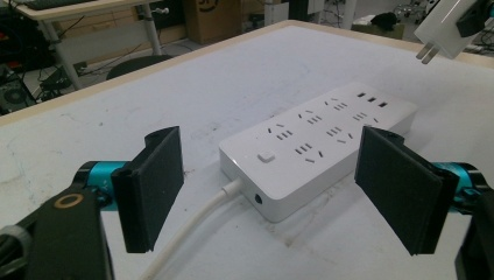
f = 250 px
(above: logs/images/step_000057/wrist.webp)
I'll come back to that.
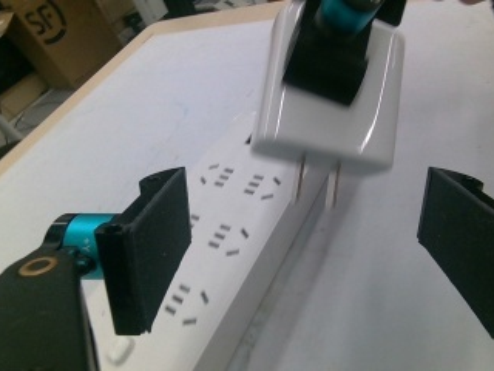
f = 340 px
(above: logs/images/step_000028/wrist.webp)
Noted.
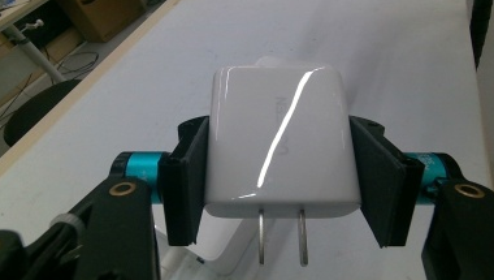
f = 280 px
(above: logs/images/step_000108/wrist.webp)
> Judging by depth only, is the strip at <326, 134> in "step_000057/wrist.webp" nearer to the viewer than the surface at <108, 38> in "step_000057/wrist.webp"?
Yes
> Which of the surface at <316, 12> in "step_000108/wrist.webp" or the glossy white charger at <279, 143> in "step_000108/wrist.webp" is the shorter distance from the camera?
The glossy white charger at <279, 143> in "step_000108/wrist.webp"
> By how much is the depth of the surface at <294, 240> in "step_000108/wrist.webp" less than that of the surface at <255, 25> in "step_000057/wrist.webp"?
101.7 inches
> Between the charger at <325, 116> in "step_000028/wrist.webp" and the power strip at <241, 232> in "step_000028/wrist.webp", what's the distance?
4.3 inches
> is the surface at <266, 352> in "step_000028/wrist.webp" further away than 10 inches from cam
No
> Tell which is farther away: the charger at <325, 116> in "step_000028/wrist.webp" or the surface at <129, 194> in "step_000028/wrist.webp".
The surface at <129, 194> in "step_000028/wrist.webp"
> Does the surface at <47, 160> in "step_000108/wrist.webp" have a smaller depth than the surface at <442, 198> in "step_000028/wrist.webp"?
No
